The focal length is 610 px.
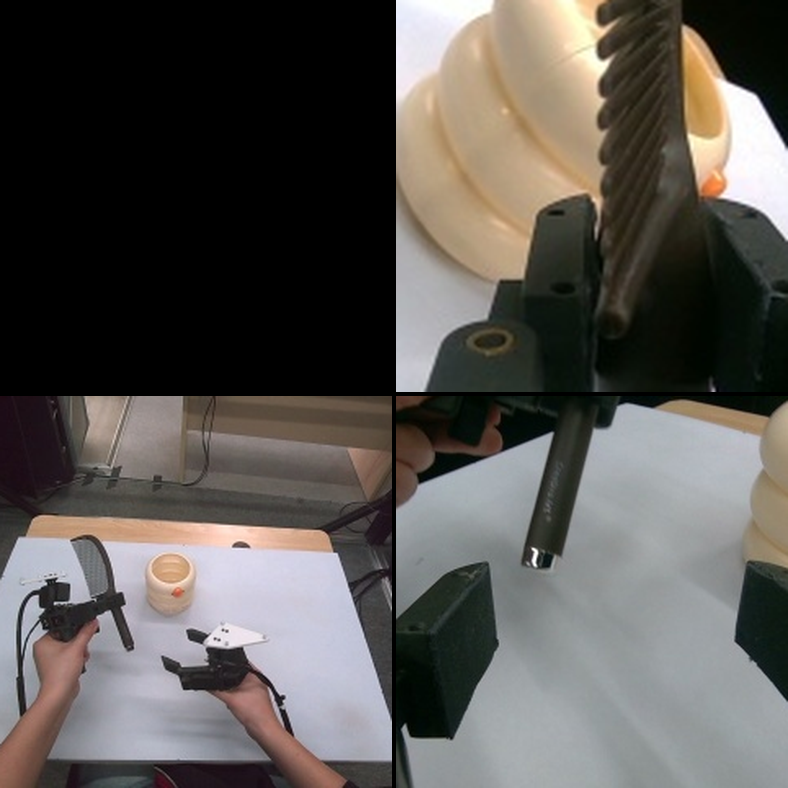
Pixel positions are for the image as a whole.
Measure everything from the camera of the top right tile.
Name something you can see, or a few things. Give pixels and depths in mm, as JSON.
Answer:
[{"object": "brush", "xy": [649, 116], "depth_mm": 89}]

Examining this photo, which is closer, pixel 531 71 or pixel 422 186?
pixel 531 71

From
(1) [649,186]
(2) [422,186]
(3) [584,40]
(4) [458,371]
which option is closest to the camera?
(4) [458,371]

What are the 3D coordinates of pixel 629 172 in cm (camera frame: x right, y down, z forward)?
(0.5, -0.3, 8.8)

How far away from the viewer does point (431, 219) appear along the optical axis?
22.0cm

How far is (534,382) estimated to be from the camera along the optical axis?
2.53 inches

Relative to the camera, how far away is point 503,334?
0.241 feet

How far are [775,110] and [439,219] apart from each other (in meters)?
1.275

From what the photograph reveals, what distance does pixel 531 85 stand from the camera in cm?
18.6

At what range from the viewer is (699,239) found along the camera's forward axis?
8.9 cm

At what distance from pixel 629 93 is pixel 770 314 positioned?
0.037 meters

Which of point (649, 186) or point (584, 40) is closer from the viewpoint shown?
point (649, 186)

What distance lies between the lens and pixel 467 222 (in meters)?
0.215

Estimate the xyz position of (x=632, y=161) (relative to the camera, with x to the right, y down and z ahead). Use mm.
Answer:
(6, -5, 88)

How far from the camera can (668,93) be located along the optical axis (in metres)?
0.090

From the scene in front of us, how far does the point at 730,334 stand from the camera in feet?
0.281
